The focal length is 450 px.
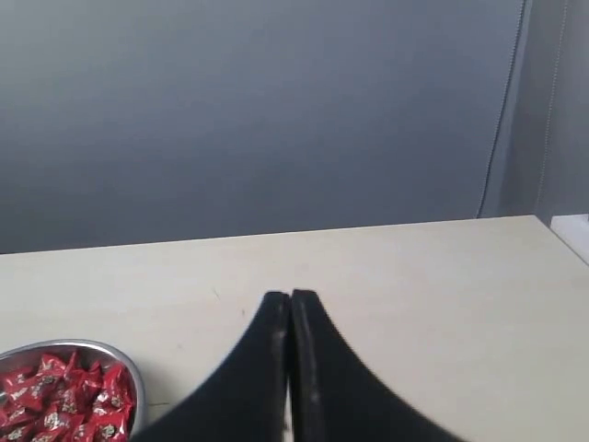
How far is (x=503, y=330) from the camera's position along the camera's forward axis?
502 mm

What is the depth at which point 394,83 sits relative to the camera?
2.817 feet

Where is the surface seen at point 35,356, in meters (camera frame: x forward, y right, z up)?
(0.474, -0.267, -0.161)

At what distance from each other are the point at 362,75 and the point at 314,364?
820 millimetres

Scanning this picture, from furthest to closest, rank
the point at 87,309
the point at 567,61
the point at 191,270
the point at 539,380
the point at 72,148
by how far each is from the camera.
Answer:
the point at 72,148 → the point at 567,61 → the point at 191,270 → the point at 87,309 → the point at 539,380

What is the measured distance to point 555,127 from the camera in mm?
848

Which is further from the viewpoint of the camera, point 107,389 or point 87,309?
point 87,309

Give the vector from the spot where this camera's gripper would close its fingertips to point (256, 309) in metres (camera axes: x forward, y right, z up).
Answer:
(0.439, -0.045, -0.102)

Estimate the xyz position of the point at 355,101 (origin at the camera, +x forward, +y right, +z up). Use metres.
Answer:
(0.867, 0.120, 0.191)

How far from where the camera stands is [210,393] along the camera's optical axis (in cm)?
7.1

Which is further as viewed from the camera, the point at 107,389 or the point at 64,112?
the point at 64,112

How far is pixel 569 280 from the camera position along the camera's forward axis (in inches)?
22.37

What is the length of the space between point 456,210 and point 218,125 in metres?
0.542

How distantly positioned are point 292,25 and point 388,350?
57.4cm

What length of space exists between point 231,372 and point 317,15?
0.805 metres

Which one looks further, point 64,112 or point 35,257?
point 64,112

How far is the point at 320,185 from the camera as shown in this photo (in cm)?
94.1

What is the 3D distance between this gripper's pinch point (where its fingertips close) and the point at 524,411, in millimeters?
395

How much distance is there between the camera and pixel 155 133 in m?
0.873

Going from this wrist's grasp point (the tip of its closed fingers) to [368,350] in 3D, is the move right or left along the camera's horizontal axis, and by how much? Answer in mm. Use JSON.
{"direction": "right", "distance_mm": 82}

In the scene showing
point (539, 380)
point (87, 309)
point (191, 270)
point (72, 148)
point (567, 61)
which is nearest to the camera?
point (539, 380)

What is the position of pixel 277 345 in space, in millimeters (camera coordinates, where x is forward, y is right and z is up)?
(87, -3, -28)

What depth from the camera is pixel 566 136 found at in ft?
2.703

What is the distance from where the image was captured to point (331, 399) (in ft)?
0.228

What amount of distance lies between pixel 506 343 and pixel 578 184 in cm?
47.1

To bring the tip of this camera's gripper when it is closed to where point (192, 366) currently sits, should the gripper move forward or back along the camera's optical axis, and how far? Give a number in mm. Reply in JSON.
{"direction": "forward", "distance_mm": 368}

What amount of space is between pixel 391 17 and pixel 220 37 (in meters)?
0.305
